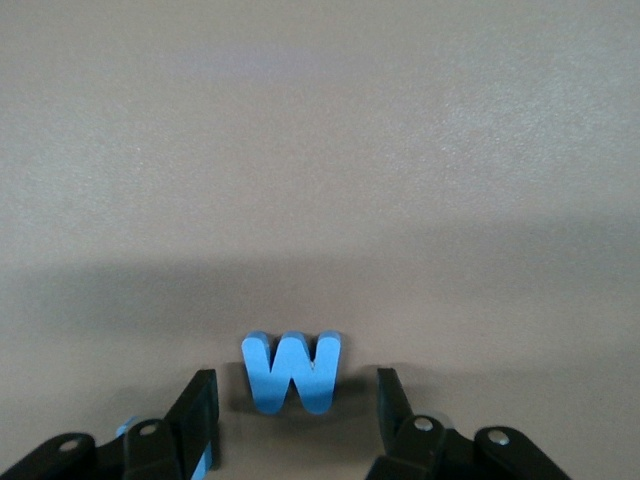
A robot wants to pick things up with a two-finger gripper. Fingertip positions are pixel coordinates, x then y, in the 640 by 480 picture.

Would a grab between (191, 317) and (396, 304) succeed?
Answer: No

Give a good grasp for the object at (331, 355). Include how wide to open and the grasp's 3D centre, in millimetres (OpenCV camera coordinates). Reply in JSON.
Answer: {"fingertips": [[223, 368], [368, 370]], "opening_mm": 59, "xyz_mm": [-11, 52, 155]}

